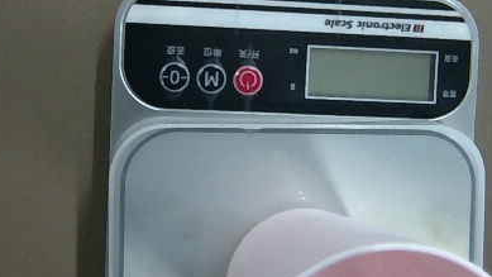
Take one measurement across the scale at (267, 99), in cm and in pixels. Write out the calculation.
Actual size ~ 14.3 cm
Edge pixels: (110, 180), (483, 193)
Size in pixels = sqrt((483 - 110)**2 + (193 - 180)**2) = 373 px
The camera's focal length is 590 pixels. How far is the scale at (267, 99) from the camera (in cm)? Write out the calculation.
Distance = focal length * actual size / size in pixels = 590 * 14.3 / 373 = 22.6 cm
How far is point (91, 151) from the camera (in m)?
0.248
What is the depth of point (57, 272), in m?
0.248
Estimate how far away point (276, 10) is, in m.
0.234
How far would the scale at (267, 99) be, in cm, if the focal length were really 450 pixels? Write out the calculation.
Distance = focal length * actual size / size in pixels = 450 * 14.3 / 373 = 17.3 cm
